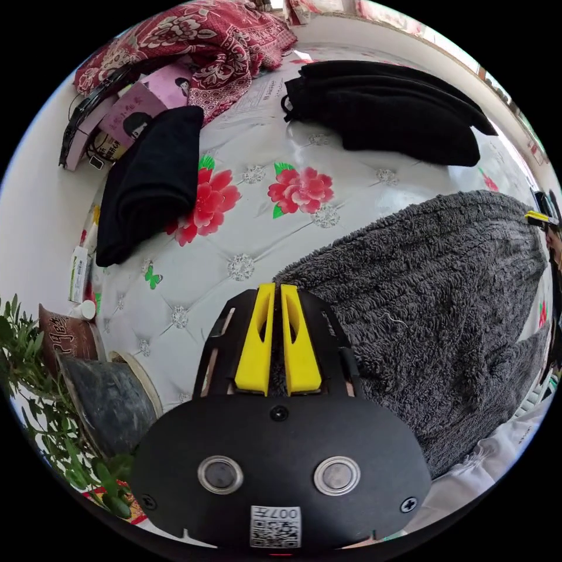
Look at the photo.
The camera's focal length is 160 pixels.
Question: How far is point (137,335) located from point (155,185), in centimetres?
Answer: 24.6

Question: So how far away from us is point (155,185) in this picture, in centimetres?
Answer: 14.9

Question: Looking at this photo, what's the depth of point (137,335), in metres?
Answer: 0.218

